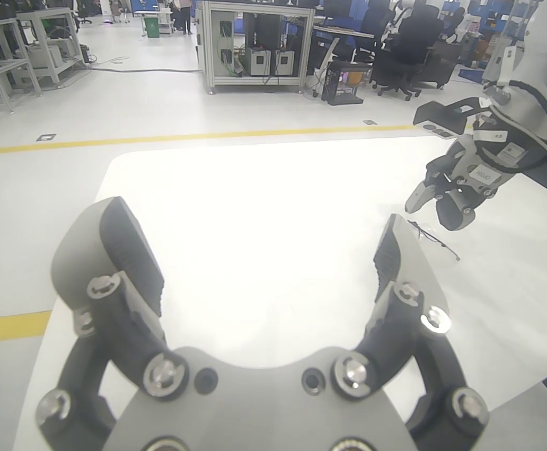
Operator: Give me the depth of point [263, 99]. [inches]
Robot: I'd say 119.9 in.
Operator: Given point [320, 166] and point [115, 97], return the one closer to the camera.
Robot: The nearer one is point [320, 166].
Operator: Which has the larger depth value, point [5, 361] or point [203, 260]?
Robot: Point [5, 361] is further away.
Operator: Point [329, 53] or point [245, 206], farther from camera?
Robot: The farther one is point [329, 53].
Operator: If you stretched a string from point [203, 260] straight to point [320, 166], how long would it be? [inches]
Robot: My estimate is 14.0 in.
